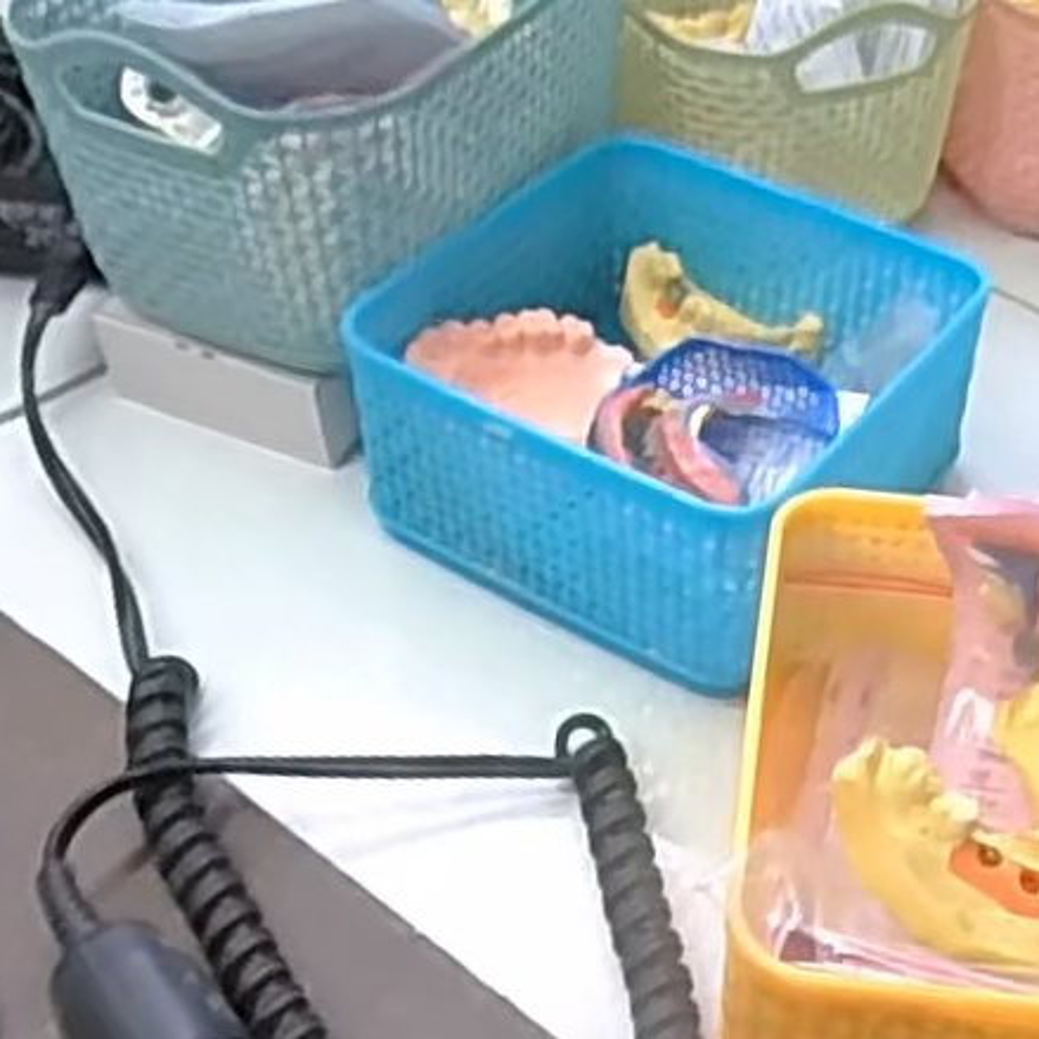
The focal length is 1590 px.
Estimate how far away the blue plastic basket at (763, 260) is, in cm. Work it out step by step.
Opposite edges: (437, 243), (932, 489)
True size ≈ 15.2 cm
Size in the image = √((932 - 437)² + (489 - 243)²) = 553 px
Depth = focal length · true size / size in the image = 1590 · 15.2 / 553 = 43.7 cm
